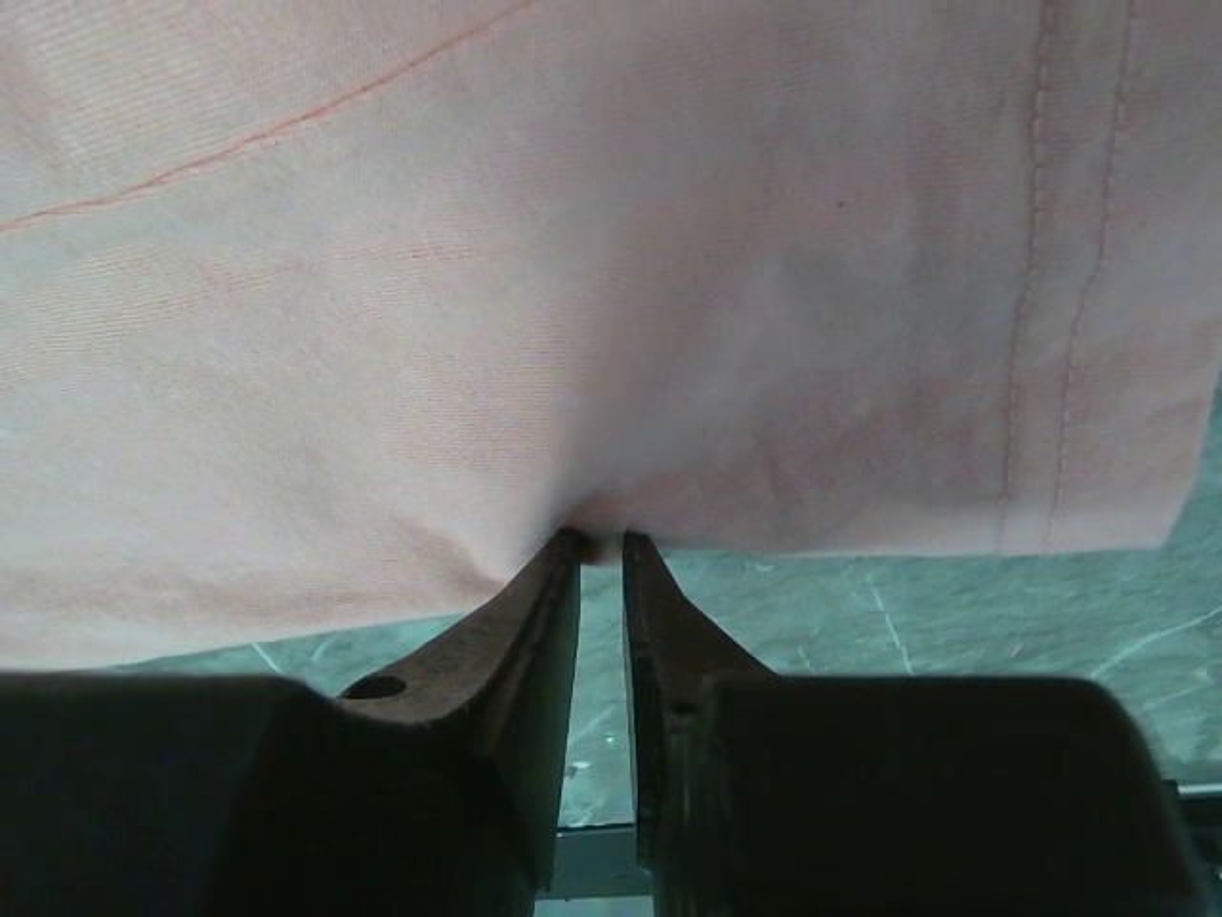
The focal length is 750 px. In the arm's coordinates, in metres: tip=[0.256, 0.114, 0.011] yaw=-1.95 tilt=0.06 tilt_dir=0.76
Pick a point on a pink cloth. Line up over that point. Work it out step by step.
Pink cloth: pixel (388, 287)
Where the gripper would land: (599, 545)
Offset right in the picture ≈ -0.028 m
Offset up in the picture ≈ 0.060 m
Picture right, in the arm's axes = (cos(yaw), sin(yaw)) = (cos(-1.95), sin(-1.95)) = (-0.370, -0.929)
Picture up, in the arm's axes = (-sin(yaw), cos(yaw)) = (0.929, -0.370)
Move = offset right · picture right + offset up · picture up = -0.028 · (-0.370, -0.929) + 0.060 · (0.929, -0.370) = (0.066, 0.004) m
Goal = tip + move = (0.256, 0.114) + (0.066, 0.004) = (0.322, 0.118) m
Length of the move = √(0.066² + 0.004²) = 0.066 m
Lined up before moving (within 0.02 m)? 0.066 ≥ 0.02, so no
